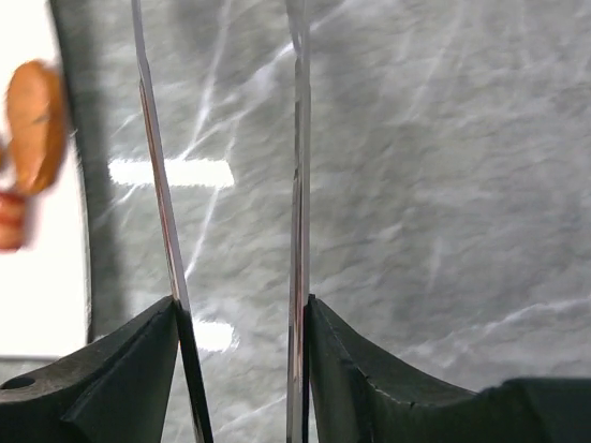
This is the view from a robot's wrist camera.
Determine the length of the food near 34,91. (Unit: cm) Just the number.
6.4
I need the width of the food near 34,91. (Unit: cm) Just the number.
2.7
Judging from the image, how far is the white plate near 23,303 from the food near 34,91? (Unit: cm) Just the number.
11.7
